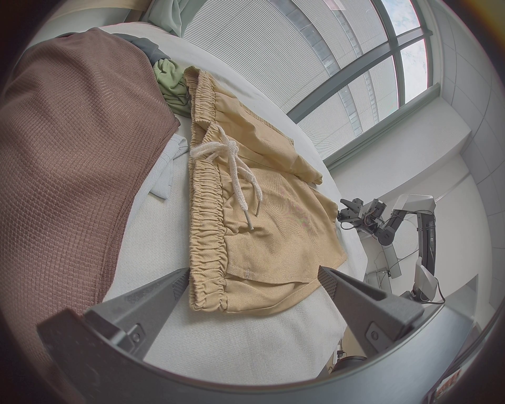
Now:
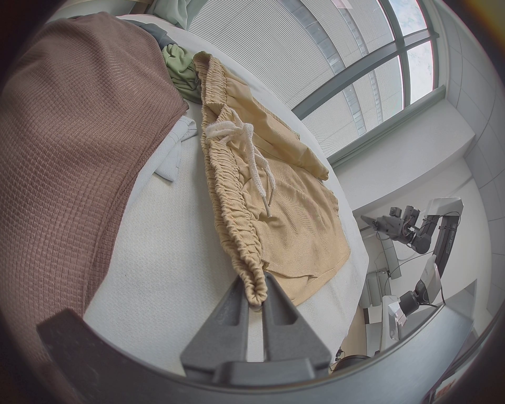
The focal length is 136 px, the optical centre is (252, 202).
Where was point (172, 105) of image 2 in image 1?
[163, 126]
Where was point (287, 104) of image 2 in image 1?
[282, 108]
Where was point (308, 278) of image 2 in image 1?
[296, 284]
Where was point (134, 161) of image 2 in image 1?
[130, 186]
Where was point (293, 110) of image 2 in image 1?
[288, 113]
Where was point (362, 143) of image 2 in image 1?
[359, 143]
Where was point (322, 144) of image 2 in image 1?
[318, 146]
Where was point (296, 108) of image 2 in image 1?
[292, 111]
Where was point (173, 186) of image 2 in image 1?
[166, 203]
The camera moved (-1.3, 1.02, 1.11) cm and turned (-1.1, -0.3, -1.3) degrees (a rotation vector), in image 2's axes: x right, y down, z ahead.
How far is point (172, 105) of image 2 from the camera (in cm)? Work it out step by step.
In image 1: (163, 126)
Lens distortion: too large to triangulate
Depth ≈ 10.4 cm
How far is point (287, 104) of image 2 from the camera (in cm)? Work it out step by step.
In image 1: (282, 108)
Lens distortion: too large to triangulate
Depth ≈ 120.4 cm
